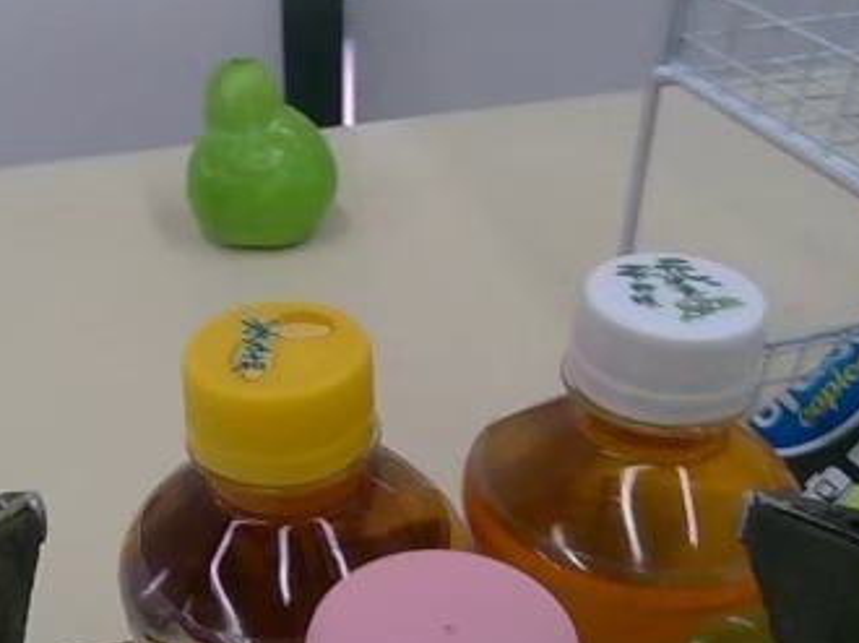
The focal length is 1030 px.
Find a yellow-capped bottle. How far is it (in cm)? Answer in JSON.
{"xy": [290, 493], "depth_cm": 16.3}
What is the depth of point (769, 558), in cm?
9.7
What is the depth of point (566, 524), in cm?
17.8
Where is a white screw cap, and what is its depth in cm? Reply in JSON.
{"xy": [665, 350], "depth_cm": 15.8}
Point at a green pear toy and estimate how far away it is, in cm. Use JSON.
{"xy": [261, 165], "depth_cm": 48.0}
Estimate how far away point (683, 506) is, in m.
0.172
